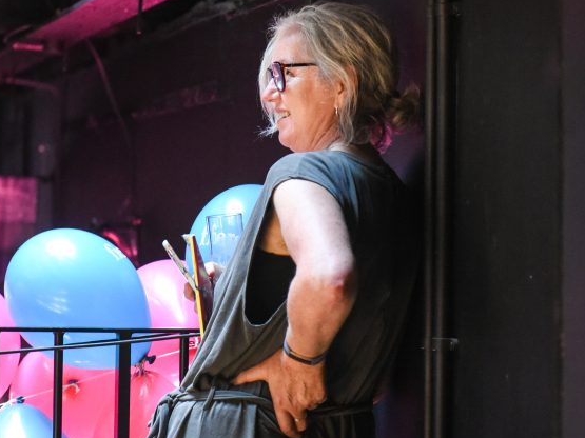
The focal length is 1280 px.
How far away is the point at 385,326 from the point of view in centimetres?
247

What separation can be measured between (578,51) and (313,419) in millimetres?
844

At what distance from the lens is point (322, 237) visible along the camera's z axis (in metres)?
2.17

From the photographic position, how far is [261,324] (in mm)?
2307

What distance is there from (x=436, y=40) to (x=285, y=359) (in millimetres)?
729

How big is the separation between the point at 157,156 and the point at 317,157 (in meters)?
3.11

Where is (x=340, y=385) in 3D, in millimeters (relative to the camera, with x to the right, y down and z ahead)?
(91, 311, 2411)

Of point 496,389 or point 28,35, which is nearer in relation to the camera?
point 496,389

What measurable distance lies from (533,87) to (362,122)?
366 millimetres

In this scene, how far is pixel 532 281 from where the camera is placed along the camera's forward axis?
2.26m

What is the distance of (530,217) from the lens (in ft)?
7.45

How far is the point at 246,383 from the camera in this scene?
93.2 inches

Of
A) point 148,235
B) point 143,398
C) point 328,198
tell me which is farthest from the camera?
point 148,235

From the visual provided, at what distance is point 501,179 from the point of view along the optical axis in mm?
2375

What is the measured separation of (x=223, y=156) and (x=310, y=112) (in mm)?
1999

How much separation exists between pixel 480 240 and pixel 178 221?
2714mm

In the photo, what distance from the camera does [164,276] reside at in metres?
3.86

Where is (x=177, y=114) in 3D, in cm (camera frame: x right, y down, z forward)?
(-45, -41, 503)

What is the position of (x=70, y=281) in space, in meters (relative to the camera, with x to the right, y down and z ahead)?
(-0.58, 0.16, 3.36)

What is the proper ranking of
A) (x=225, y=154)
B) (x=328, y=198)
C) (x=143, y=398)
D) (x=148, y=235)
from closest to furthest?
(x=328, y=198) < (x=143, y=398) < (x=225, y=154) < (x=148, y=235)

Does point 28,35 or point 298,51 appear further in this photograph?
point 28,35

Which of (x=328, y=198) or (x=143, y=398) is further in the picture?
(x=143, y=398)

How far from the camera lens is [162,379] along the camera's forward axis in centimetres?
347
